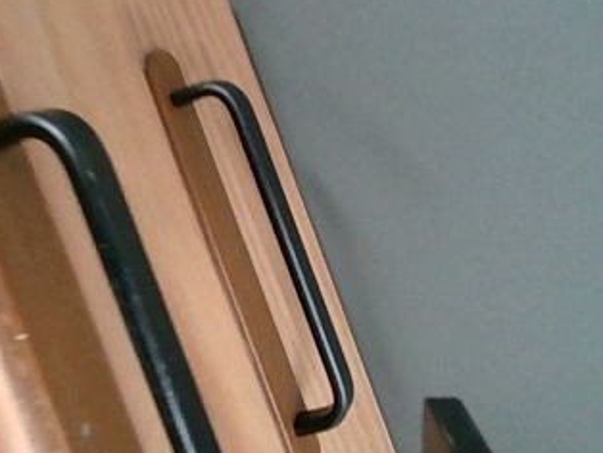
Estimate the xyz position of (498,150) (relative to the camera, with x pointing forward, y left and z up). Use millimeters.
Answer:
(422, -110, 43)

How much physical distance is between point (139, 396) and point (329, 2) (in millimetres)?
284

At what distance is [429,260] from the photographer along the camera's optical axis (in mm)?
449

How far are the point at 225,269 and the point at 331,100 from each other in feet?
0.54

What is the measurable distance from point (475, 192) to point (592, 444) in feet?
0.52

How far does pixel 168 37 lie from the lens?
336 millimetres

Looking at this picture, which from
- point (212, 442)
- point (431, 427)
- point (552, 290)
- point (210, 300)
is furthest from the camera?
point (552, 290)

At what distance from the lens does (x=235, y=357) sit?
30.0 cm

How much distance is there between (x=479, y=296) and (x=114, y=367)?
284 millimetres

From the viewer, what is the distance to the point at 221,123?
35.5 cm

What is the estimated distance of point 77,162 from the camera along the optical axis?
18.0 centimetres

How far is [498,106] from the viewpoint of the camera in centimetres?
41.6

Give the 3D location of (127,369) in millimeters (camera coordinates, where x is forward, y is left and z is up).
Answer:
(214, 50, -41)

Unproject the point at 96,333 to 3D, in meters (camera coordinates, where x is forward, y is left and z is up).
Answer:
(0.206, 0.057, -0.030)

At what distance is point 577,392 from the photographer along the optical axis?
44.4 centimetres

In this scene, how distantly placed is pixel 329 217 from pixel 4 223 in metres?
0.29

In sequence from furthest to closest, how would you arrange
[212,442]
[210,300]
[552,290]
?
[552,290] → [210,300] → [212,442]

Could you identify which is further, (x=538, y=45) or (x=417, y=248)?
(x=417, y=248)

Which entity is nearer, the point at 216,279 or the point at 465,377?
the point at 216,279

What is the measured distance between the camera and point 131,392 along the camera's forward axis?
0.698ft

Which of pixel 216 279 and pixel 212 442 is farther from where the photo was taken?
pixel 216 279

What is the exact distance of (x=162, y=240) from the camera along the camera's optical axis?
0.884 feet

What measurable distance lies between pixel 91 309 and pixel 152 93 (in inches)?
4.79
